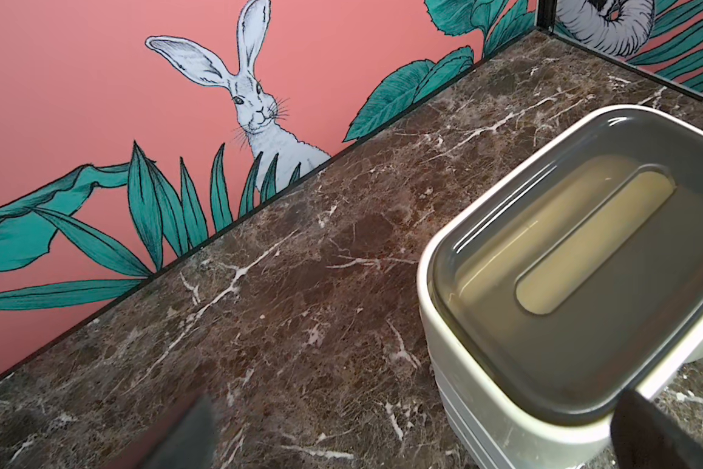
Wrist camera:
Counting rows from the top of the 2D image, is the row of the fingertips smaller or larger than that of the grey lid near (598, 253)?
larger
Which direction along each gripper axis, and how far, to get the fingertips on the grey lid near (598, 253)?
9.9 centimeters to the right, 4.0 centimeters down, 11.1 centimeters forward
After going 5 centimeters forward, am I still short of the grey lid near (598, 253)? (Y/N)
Y
